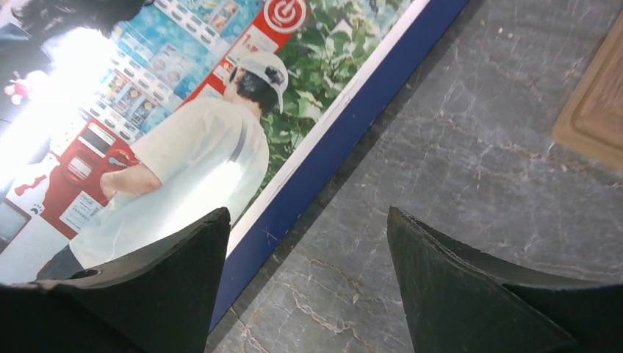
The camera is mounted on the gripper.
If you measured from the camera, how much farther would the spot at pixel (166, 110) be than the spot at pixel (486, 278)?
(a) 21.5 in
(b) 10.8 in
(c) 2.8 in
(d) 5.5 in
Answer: d
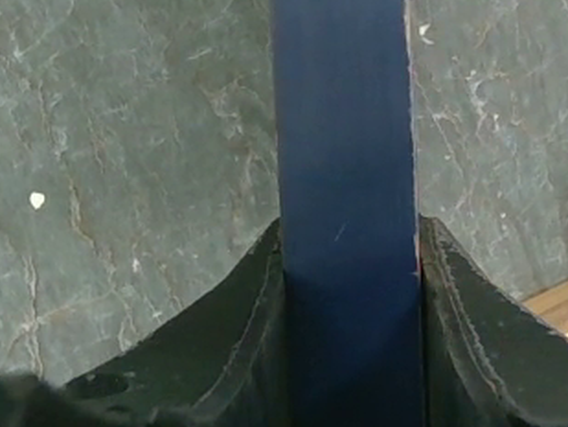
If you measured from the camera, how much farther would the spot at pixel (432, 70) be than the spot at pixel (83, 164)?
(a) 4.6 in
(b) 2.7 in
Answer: b
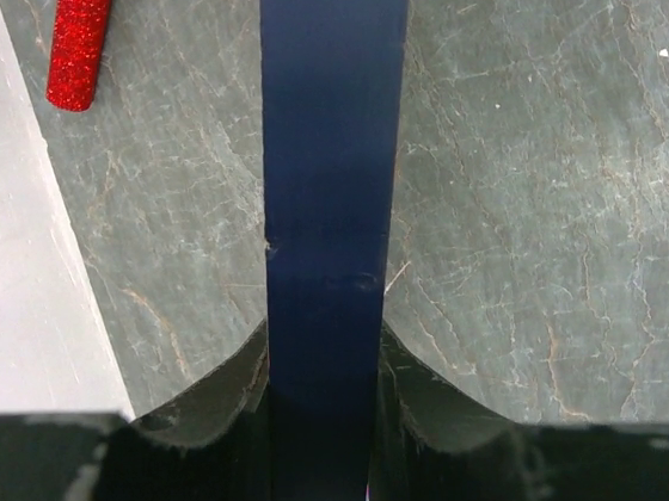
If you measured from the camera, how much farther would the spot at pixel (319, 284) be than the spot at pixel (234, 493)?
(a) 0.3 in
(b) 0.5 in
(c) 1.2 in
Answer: c
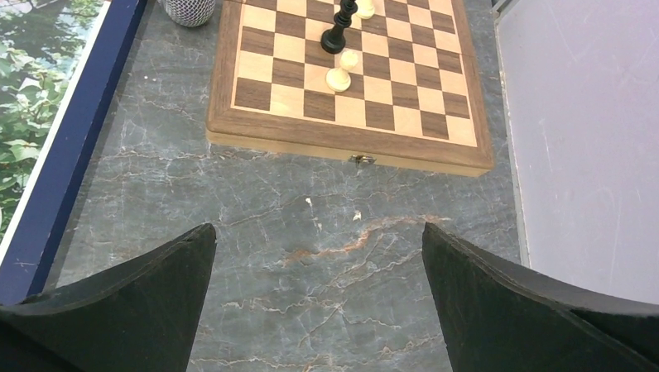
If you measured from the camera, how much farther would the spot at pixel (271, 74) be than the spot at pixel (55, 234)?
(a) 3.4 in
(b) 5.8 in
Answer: a
